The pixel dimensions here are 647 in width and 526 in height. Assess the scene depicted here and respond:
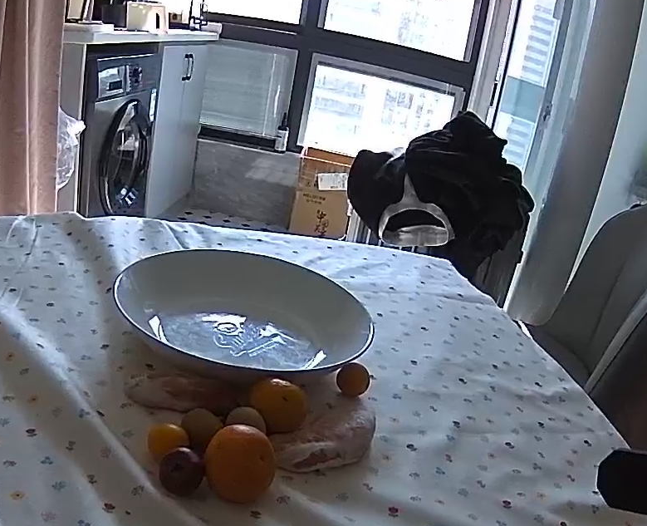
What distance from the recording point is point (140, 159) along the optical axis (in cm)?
221.6

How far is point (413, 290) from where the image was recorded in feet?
2.221

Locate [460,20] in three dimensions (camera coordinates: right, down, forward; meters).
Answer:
(0.691, -1.189, 2.803)

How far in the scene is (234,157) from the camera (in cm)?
306.4

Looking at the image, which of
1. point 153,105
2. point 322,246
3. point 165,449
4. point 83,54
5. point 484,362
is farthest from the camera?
point 153,105

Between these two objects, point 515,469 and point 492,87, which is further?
point 492,87

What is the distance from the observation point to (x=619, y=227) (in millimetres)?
1354

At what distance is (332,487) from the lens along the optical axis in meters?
0.358

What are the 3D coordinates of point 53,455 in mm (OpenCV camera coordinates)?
(-156, 110, 322)

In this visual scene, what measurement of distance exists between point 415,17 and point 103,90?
1659 millimetres

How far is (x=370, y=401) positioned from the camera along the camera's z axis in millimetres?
458

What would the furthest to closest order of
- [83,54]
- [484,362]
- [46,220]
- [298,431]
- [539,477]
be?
[83,54], [46,220], [484,362], [539,477], [298,431]

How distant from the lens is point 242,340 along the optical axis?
488 mm

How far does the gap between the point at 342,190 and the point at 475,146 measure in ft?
4.162

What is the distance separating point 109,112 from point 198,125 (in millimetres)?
1139

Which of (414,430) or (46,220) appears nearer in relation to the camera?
(414,430)

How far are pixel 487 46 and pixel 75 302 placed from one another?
8.724 ft

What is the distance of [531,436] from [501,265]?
1114mm

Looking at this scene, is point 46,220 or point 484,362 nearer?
point 484,362

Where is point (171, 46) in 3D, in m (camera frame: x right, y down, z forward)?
(-0.568, -0.884, 2.329)

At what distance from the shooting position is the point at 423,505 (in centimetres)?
36.1

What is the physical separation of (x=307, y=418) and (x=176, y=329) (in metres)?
0.133

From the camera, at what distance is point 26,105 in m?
1.273
